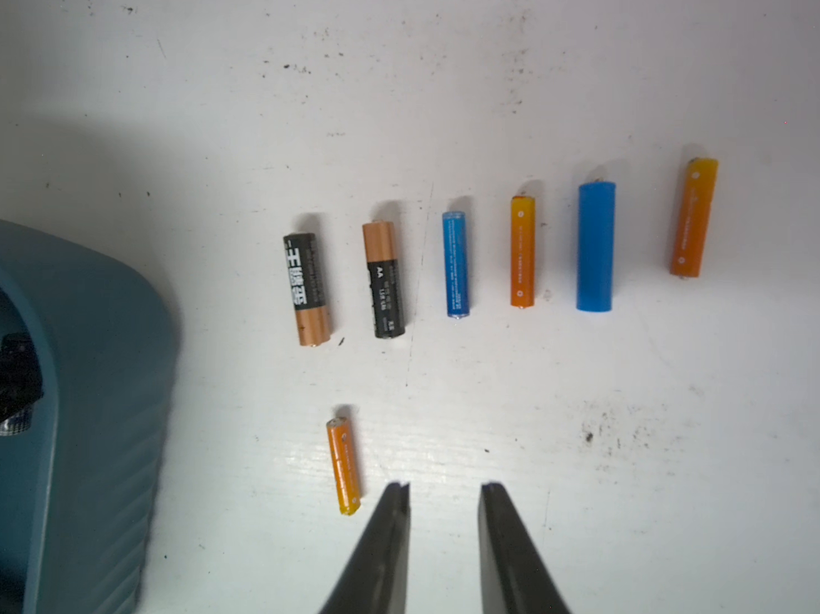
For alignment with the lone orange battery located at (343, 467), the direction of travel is left.
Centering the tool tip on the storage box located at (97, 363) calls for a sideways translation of 130 mm to the left.
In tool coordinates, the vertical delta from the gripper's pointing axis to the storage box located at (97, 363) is 1 mm up.
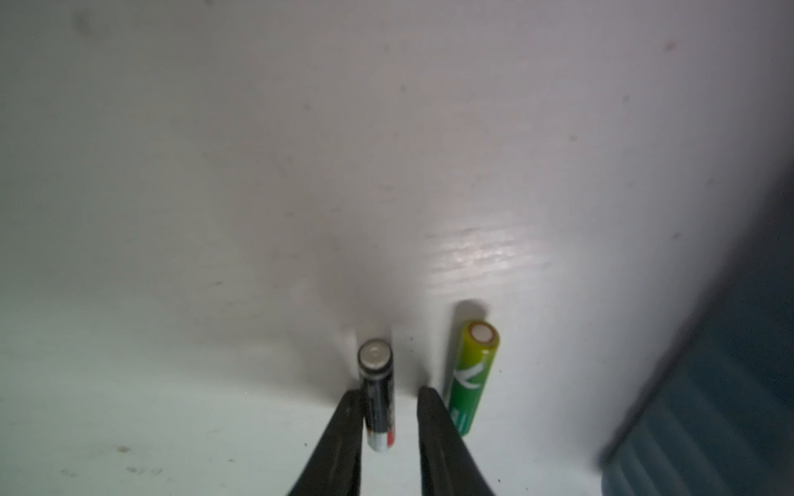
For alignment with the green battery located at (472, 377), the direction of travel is right.
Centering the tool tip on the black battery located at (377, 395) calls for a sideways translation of 5 mm to the left.
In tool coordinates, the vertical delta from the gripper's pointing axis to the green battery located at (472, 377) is 22 mm up.
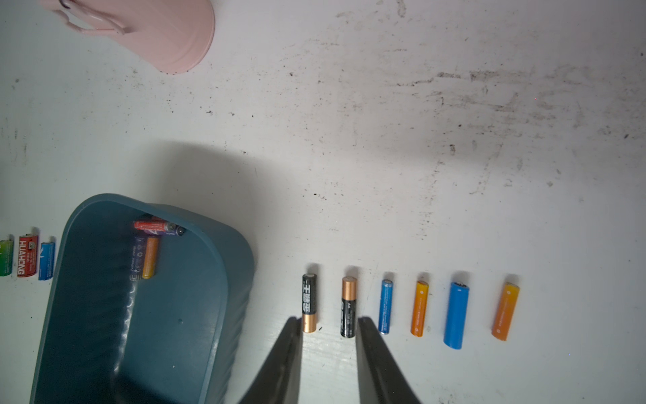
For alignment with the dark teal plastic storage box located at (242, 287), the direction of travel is left.
